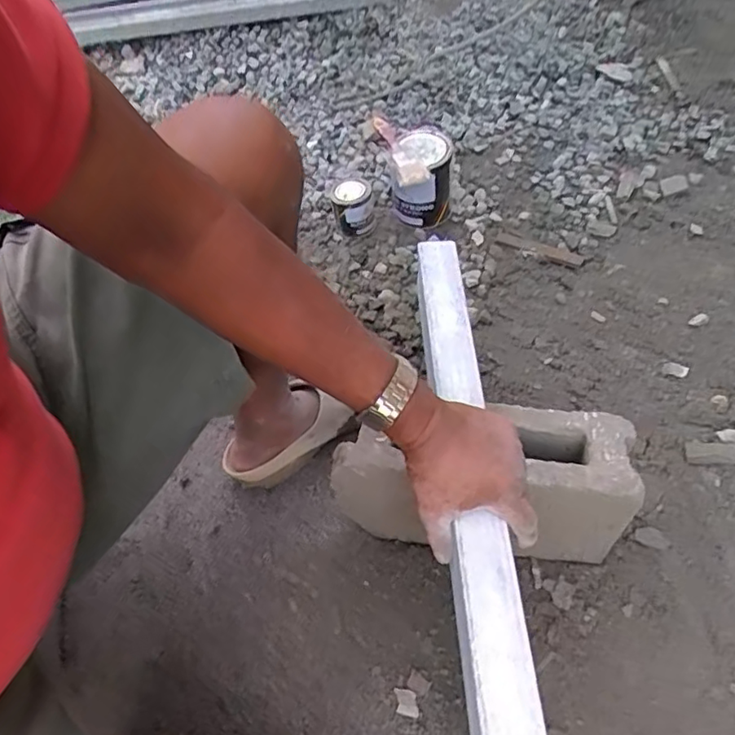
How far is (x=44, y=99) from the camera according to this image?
26.8 centimetres

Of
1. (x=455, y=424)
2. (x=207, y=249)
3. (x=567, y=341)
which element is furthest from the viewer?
(x=567, y=341)

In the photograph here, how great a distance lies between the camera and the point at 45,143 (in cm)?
27.3

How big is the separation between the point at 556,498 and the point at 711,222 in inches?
27.80

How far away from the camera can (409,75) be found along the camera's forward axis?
1.39 m

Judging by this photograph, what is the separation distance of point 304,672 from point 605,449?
40.3 centimetres

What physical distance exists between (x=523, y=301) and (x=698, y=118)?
563 mm

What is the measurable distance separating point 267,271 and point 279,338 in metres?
0.05

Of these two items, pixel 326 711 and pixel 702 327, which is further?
pixel 702 327

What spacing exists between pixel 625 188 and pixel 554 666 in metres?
0.82

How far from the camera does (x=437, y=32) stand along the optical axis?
1461 millimetres

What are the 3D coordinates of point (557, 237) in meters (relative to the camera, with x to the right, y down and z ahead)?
(0.331, -0.226, 1.036)

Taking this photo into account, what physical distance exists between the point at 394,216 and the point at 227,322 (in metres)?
0.77

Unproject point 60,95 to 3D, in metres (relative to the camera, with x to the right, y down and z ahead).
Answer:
(-0.140, -0.124, 0.272)

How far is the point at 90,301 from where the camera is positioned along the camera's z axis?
1.467 feet

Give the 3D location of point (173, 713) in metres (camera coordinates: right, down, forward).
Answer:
(-0.208, 0.370, 0.637)

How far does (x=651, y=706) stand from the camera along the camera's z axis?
0.60 meters

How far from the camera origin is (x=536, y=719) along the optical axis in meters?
0.40

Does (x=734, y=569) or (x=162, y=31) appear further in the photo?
(x=162, y=31)

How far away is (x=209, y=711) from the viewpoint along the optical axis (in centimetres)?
63.8

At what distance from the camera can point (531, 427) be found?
62.5 cm

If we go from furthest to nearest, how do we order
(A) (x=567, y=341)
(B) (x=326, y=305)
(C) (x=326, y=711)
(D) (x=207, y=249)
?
(A) (x=567, y=341)
(C) (x=326, y=711)
(B) (x=326, y=305)
(D) (x=207, y=249)

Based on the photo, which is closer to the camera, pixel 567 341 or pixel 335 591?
pixel 335 591
